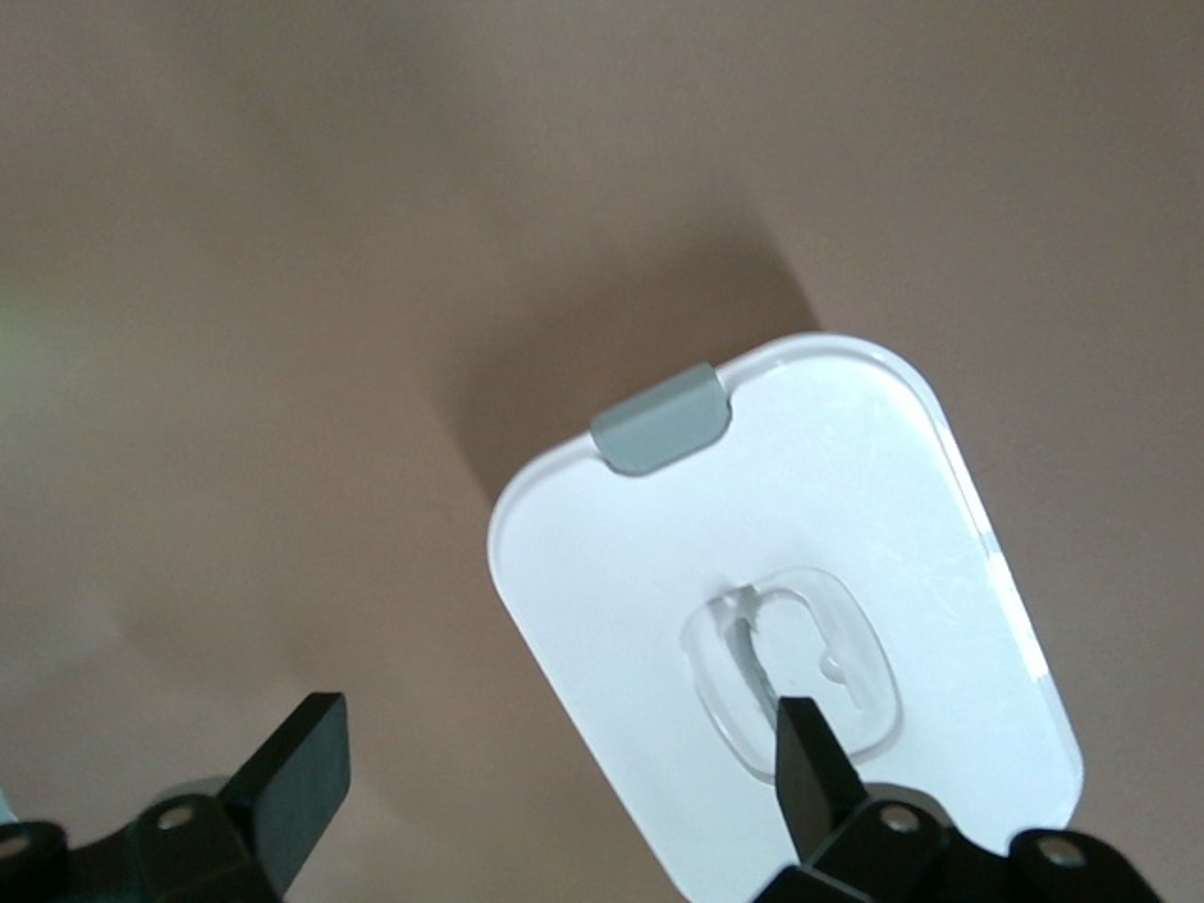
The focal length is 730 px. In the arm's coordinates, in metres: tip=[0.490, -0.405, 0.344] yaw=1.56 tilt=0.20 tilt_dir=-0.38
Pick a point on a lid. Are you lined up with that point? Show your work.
Lid: pixel (762, 531)
Going straight down, the gripper lands at: (615, 477)
Gap right in the picture: about 0.072 m
Gap up in the picture: about -0.028 m
Picture right, in the arm's axes = (cos(yaw), sin(yaw)) = (cos(1.56), sin(1.56)) = (0.011, 1.000)
Picture up, in the arm's axes = (-sin(yaw), cos(yaw)) = (-1.000, 0.011)
Move = gap right * picture right + gap up * picture up = 0.072 * (0.011, 1.000) + (-0.028) * (-1.000, 0.011) = (0.029, 0.072) m
Goal = tip + move = (0.490, -0.405) + (0.029, 0.072) = (0.519, -0.333) m
Distance to move = sqrt(0.029^2 + 0.072^2) = 0.078 m
Lined up (within 0.02 m)? 0.078 >= 0.02, so no
